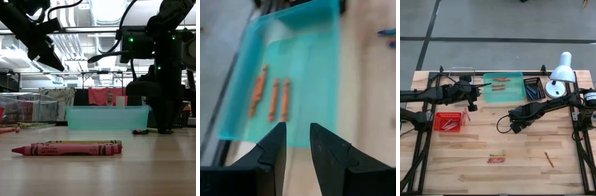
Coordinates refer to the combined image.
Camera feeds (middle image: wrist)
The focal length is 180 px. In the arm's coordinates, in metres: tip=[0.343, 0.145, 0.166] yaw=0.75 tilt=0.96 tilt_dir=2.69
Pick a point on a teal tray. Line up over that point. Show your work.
Teal tray: at (314, 65)
Where the gripper would land: (348, 168)
Offset right in the image ≈ -0.027 m
Offset up in the image ≈ 0.184 m
Image right, in the arm's axes = (cos(yaw), sin(yaw)) = (cos(0.75), sin(0.75)) = (0.732, 0.682)
Image up, in the arm's axes = (-sin(yaw), cos(yaw)) = (-0.682, 0.732)
Move = offset right · image right + offset up · image up = -0.027 · (0.732, 0.682) + 0.184 · (-0.682, 0.732) = (-0.145, 0.116) m
Target = tip + move = (0.343, 0.145) + (-0.145, 0.116) = (0.198, 0.261) m
Length of the move = √((-0.145)² + 0.116²) = 0.186 m
Lined up to begin with (within 0.02 m)? 0.186 ≥ 0.02, so no
